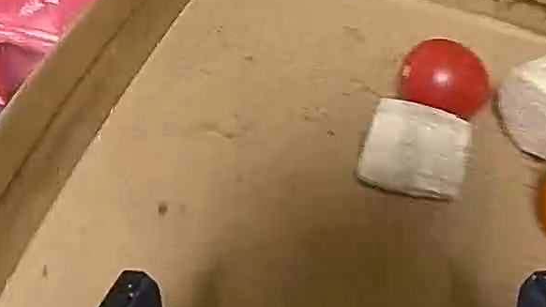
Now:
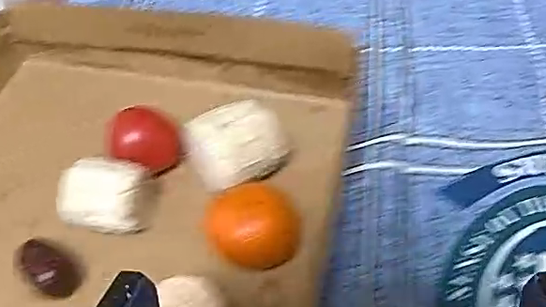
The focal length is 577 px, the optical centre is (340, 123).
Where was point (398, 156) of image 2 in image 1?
out of view
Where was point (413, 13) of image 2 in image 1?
out of view
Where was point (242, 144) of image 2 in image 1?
out of view
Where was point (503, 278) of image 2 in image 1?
out of view
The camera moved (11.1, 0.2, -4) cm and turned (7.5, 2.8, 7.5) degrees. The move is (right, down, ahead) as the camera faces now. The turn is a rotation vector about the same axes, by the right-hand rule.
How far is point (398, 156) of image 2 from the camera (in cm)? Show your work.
Same point in image 1: out of view, so can't triangulate
Depth ≈ 25.5 cm
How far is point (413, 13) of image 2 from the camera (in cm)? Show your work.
Same point in image 1: out of view, so can't triangulate
Depth ≈ 33.0 cm
